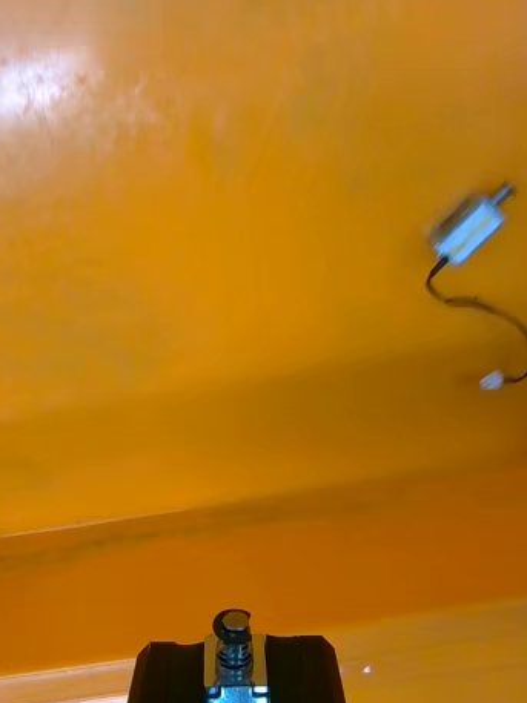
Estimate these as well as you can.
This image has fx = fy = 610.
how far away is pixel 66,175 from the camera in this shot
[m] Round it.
0.19 meters
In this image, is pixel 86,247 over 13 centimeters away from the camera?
yes
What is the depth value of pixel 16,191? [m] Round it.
0.19 meters
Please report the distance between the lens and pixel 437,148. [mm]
195 millimeters
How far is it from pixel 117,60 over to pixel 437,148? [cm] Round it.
10 centimeters
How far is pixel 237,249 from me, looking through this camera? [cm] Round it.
20 centimeters
